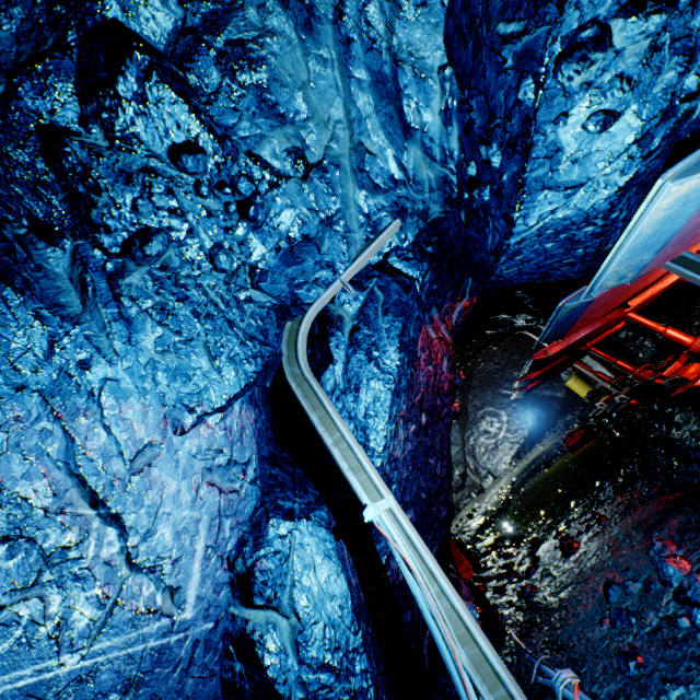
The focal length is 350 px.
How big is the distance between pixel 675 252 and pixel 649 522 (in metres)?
3.06

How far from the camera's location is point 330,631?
2.38 metres

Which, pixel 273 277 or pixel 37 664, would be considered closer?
pixel 37 664

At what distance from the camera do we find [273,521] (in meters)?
2.62

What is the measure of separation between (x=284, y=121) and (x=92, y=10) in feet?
3.37

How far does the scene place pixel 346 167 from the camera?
2680 millimetres

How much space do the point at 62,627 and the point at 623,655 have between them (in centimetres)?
368

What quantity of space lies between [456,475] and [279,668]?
1721cm

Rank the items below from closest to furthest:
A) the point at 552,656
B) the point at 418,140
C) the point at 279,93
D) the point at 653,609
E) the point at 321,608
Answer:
the point at 279,93
the point at 321,608
the point at 418,140
the point at 653,609
the point at 552,656

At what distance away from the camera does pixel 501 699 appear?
83.4 inches

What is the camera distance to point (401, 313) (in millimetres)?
3352

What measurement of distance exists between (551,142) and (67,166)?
258 cm

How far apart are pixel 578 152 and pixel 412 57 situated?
1.13m

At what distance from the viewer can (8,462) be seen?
1569mm

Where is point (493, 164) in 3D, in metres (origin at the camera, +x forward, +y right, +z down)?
(2.23, 0.92, -1.18)

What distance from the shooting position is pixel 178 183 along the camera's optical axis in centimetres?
209

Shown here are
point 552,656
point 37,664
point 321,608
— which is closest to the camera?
point 37,664

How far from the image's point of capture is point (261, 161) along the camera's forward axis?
2.41m

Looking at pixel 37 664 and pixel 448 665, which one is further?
pixel 448 665

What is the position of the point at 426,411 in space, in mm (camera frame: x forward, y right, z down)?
(3699, 803, 653)

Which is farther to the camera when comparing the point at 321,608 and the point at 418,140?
the point at 418,140

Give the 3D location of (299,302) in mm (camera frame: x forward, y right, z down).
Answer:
(3123, -454, -425)

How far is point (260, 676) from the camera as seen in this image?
6.95 ft
